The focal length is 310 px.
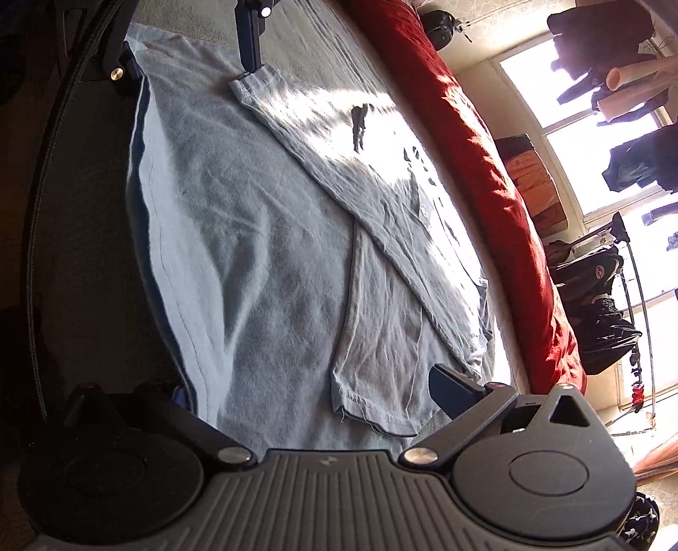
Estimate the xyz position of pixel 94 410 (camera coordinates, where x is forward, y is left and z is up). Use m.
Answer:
(0.065, 0.064, -0.032)

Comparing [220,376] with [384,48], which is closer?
[220,376]

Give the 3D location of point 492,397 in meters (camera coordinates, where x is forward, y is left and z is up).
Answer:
(0.078, -0.047, -0.030)

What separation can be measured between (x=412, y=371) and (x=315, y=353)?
105mm

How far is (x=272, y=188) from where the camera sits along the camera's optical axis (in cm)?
19.7

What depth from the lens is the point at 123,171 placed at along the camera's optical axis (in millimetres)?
128

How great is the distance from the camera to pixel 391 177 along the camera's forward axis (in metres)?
0.353

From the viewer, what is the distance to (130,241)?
0.125 m

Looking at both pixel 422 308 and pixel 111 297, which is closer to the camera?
pixel 111 297

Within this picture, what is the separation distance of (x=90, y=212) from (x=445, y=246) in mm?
421

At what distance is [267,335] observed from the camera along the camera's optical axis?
16.5cm

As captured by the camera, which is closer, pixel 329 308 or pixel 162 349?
pixel 162 349

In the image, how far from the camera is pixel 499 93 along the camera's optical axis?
1928 millimetres

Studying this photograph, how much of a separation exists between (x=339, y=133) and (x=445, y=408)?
0.958ft

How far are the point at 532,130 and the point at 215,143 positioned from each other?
266.2 cm

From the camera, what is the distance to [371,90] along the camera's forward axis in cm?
51.6

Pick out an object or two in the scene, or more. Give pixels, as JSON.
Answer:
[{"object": "rack", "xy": [633, 265]}]

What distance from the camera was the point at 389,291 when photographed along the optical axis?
258mm
